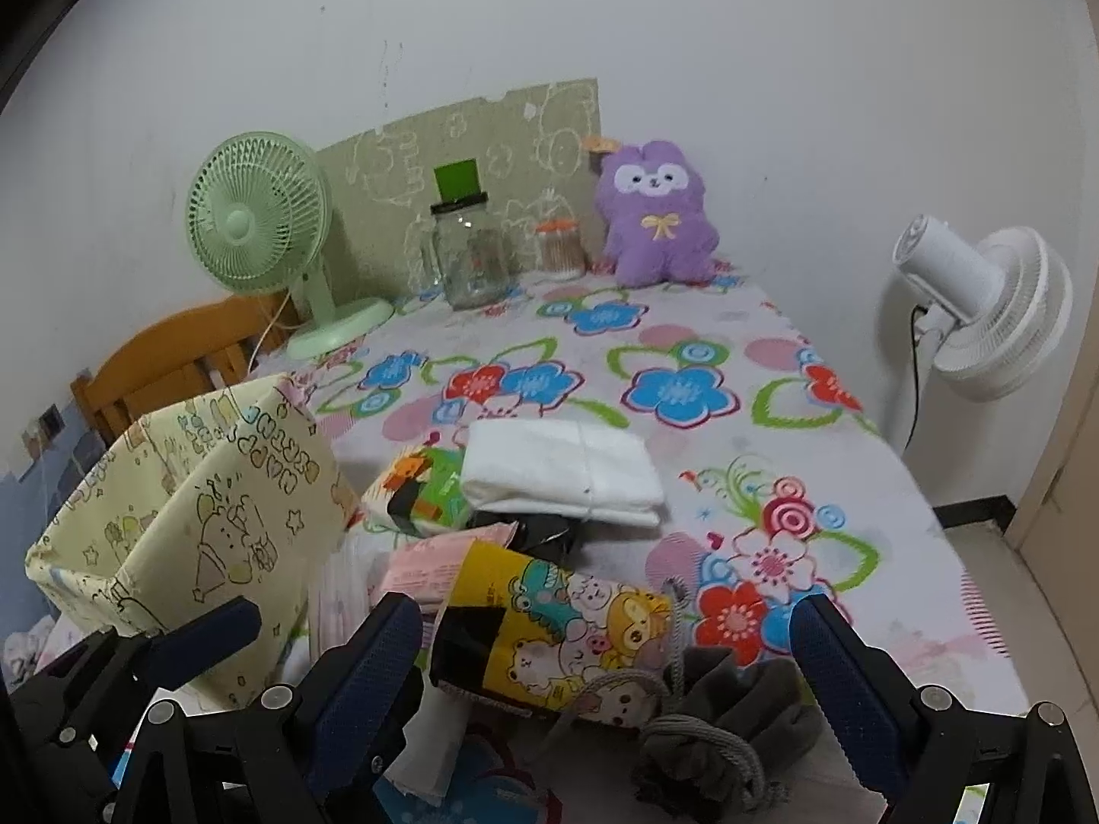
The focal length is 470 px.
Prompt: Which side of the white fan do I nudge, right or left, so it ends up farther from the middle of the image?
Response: left

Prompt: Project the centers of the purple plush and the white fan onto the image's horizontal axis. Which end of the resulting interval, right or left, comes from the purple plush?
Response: left

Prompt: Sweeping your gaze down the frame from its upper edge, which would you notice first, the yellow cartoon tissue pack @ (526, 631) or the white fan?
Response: the white fan

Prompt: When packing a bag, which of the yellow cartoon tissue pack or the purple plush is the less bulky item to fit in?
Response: the yellow cartoon tissue pack

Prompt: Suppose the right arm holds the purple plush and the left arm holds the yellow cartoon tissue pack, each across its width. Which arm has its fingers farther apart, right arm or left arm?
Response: right arm

